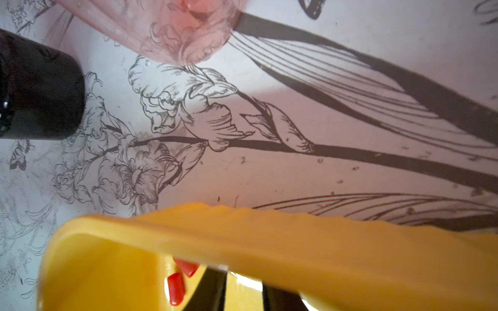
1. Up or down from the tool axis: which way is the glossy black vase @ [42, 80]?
You'd move up.
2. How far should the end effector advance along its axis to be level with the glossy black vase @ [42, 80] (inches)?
4.0 in from the fingertips.
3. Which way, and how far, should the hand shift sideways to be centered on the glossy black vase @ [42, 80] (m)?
0.183 m left.
